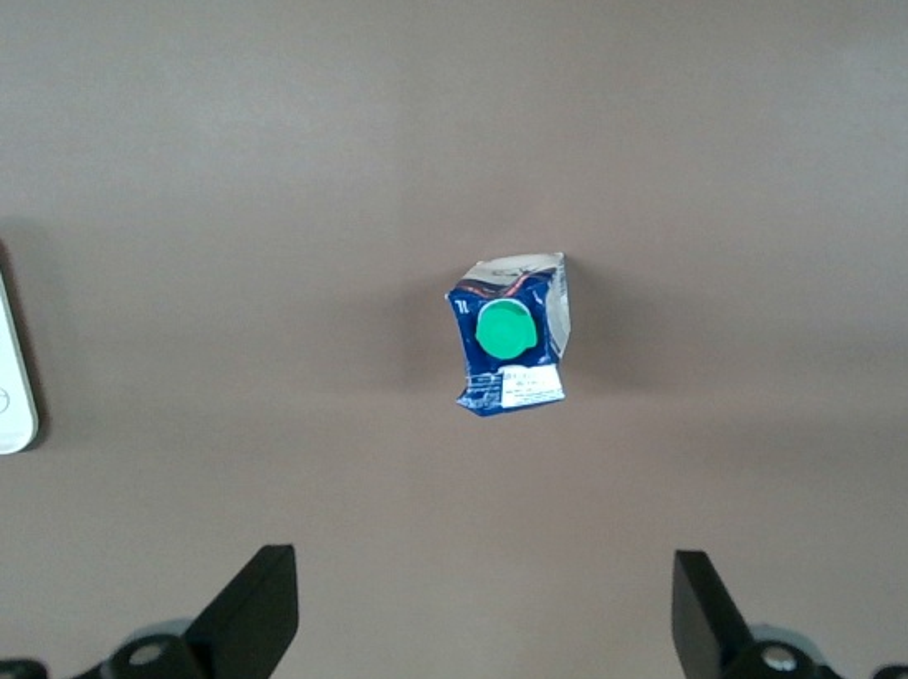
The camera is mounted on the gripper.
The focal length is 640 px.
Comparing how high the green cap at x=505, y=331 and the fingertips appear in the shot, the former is higher.
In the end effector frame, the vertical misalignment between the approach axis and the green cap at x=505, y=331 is 0.038 meters up.
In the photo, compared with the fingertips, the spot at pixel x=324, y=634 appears lower.
